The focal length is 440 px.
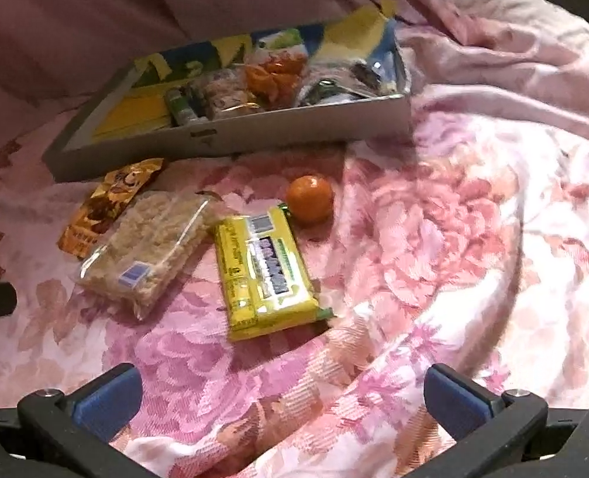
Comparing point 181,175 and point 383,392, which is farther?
point 181,175

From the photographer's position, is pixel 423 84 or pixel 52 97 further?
pixel 52 97

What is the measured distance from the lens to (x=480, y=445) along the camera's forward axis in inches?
2.63

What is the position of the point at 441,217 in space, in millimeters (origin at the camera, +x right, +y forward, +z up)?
(100, 287, 16)

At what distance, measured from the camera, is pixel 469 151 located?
1.060 feet

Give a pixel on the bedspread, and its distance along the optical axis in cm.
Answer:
[483, 221], 26.4 cm

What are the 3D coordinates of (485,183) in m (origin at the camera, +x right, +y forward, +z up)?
(0.133, 0.284, 0.040)

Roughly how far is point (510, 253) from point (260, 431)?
0.558ft

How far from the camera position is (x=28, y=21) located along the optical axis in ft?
1.574

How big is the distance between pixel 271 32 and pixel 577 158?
0.393m

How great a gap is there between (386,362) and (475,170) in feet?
0.579

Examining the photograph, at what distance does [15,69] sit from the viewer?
1.736 ft

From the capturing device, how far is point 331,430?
18.0 cm

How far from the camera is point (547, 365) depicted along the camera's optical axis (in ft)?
0.621

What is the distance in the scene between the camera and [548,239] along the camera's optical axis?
24.2 centimetres

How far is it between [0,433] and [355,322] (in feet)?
0.600

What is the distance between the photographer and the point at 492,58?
0.379 meters

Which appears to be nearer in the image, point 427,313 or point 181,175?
point 427,313
